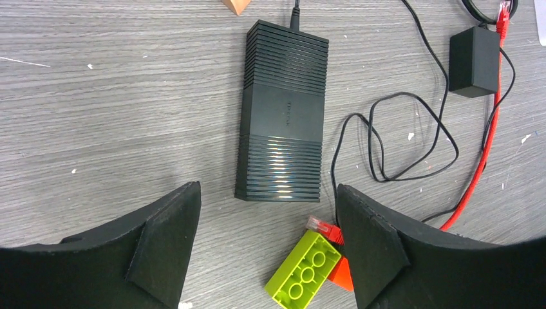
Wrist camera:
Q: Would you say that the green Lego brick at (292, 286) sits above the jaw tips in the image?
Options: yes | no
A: no
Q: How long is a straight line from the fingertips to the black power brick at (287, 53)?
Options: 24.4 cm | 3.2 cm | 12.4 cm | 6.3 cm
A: 12.4 cm
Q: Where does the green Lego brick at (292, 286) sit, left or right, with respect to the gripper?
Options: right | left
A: right
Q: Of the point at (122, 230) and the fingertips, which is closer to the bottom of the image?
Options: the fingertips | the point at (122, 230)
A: the point at (122, 230)
